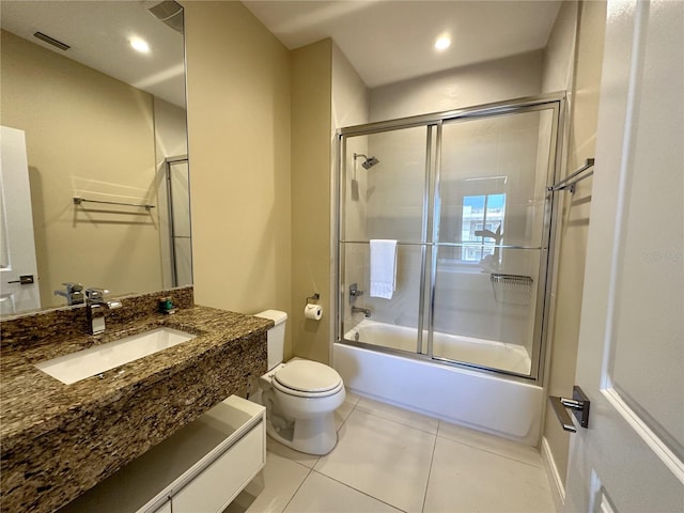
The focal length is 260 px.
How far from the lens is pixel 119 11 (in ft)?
3.70

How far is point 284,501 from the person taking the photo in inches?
49.6

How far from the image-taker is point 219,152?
5.04 ft

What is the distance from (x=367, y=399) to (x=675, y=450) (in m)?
1.91

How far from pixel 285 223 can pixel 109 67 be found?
1254 mm

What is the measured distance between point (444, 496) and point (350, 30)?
2.82 m

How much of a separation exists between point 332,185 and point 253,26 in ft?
3.66

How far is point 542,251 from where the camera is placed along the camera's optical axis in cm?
157

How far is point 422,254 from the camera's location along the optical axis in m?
2.02

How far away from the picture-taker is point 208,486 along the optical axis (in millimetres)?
981

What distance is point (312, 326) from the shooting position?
2.17 m

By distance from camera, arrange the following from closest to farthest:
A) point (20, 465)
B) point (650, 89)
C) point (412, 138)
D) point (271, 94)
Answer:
point (650, 89) < point (20, 465) < point (271, 94) < point (412, 138)

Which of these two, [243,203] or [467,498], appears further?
[243,203]

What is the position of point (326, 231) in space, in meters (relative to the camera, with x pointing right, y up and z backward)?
(-0.12, 0.19, -2.04)

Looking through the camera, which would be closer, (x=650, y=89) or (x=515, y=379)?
(x=650, y=89)

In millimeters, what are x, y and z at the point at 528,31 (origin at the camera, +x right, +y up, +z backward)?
(1284, 1549, -1814)

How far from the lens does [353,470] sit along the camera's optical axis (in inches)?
56.1

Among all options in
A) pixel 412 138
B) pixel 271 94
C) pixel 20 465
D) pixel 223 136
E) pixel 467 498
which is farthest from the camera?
pixel 412 138

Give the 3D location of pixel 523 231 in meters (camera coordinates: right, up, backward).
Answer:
(1.41, 0.20, -2.05)

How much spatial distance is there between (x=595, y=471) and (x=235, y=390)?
105cm

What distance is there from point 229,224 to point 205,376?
3.17 ft

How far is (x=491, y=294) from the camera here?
225 centimetres

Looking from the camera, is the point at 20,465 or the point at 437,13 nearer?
the point at 20,465
